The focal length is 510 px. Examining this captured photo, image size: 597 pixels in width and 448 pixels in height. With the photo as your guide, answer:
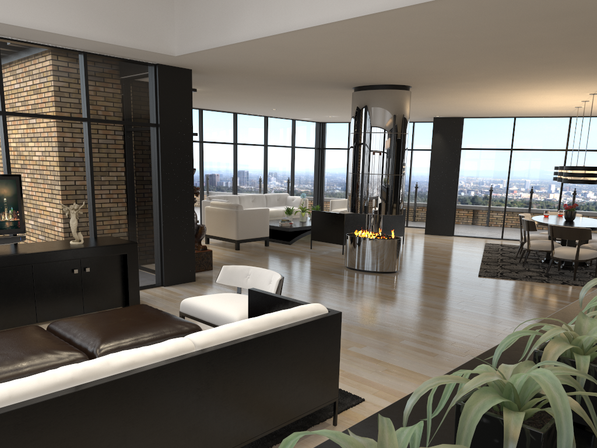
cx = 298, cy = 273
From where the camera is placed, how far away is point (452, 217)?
12.2 metres

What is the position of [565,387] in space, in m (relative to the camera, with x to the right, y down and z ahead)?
(0.59, 0.25, 1.14)

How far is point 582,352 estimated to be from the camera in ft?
3.74

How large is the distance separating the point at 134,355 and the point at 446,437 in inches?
60.1

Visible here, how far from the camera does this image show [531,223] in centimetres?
835

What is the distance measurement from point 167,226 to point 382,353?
343 cm

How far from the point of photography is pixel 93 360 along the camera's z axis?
2131 mm

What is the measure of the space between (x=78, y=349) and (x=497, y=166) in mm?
10650

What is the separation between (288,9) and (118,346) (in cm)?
316

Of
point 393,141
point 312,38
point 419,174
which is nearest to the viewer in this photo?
point 312,38

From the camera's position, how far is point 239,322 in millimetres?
2675

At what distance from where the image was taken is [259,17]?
15.4ft

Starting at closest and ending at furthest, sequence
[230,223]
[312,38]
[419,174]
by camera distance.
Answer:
[312,38]
[230,223]
[419,174]

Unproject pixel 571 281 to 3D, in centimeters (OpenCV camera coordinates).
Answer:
(402, 12, 757)

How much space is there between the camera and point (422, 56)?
5382 millimetres

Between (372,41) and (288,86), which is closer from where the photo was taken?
(372,41)

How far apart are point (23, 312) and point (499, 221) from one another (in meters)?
10.2

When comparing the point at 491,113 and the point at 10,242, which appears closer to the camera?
the point at 10,242

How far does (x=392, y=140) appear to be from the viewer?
293 inches

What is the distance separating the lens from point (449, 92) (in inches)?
311

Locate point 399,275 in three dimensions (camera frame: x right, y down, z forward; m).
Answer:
(1.52, 0.03, 7.75)

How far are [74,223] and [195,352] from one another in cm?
351

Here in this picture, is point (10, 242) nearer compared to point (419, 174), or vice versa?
point (10, 242)
